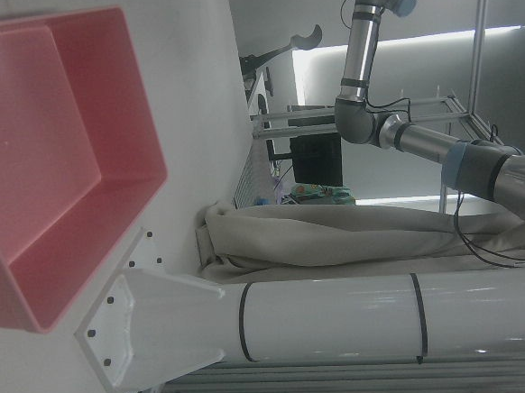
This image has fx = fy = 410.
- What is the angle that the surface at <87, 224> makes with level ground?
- 88 deg
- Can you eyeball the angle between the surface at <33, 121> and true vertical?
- 89 deg
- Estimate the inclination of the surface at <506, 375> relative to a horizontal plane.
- 86 deg
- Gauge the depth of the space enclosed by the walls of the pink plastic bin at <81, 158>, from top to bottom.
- 3.8 inches
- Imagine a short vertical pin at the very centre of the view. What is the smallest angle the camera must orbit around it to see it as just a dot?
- 79 deg
